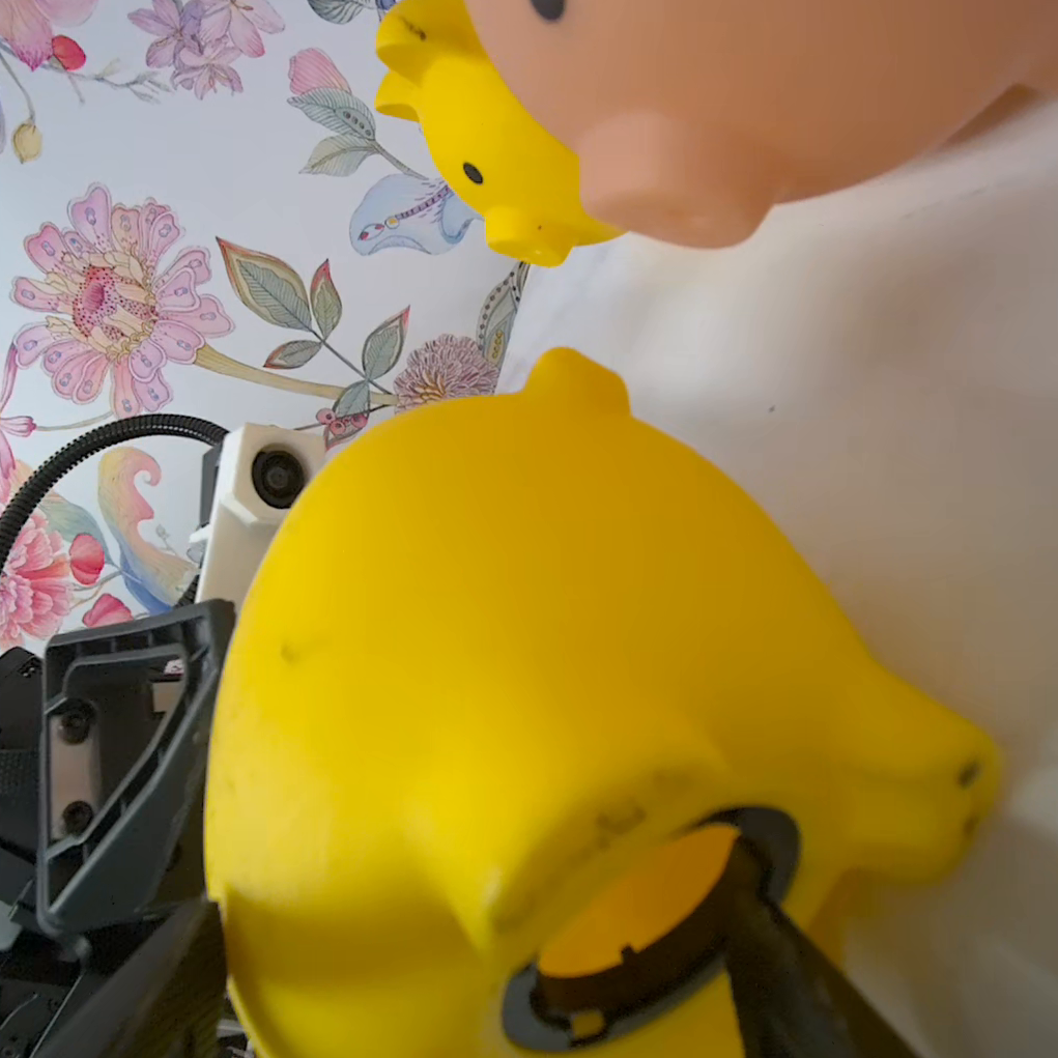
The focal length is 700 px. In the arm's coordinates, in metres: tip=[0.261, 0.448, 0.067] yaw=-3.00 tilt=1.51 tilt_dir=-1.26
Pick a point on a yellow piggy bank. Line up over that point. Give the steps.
Yellow piggy bank: at (515, 657)
Spot straight below the gripper: (824, 1016)
Error right in the image ≈ 0.044 m, ignoring height (the point only appears left of the landing spot because of the viewpoint)
Error up in the image ≈ 0.006 m
Image right, in the arm's axes = (cos(yaw), sin(yaw)) = (cos(-3.00), sin(-3.00)) = (-0.990, -0.141)
Image up, in the arm's axes = (-sin(yaw), cos(yaw)) = (0.141, -0.990)
Move = error right × image right + error up × image up = 0.044 × (-0.990, -0.141) + 0.006 × (0.141, -0.990) = (-0.043, -0.012) m
Goal = tip + move = (0.261, 0.448) + (-0.043, -0.012) = (0.218, 0.436) m
Distance to move = √((-0.043)² + (-0.012)²) = 0.045 m
Lined up to begin with (within 0.02 m)? 0.045 ≥ 0.02, so no
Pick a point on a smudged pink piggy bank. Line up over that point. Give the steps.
Smudged pink piggy bank: at (737, 82)
Spot straight below the gripper: (824, 1016)
Error right in the image ≈ 0.094 m, ignoring height (the point only appears left of the landing spot because of the viewpoint)
Error up in the image ≈ 0.058 m
Image right, in the arm's axes = (cos(yaw), sin(yaw)) = (cos(-3.00), sin(-3.00)) = (-0.990, -0.141)
Image up, in the arm's axes = (-sin(yaw), cos(yaw)) = (0.141, -0.990)
Move = error right × image right + error up × image up = 0.094 × (-0.990, -0.141) + 0.058 × (0.141, -0.990) = (-0.085, -0.071) m
Goal = tip + move = (0.261, 0.448) + (-0.085, -0.071) = (0.176, 0.377) m
Distance to move = √((-0.085)² + (-0.071)²) = 0.111 m
Lined up to begin with (within 0.02 m)? 0.111 ≥ 0.02, so no
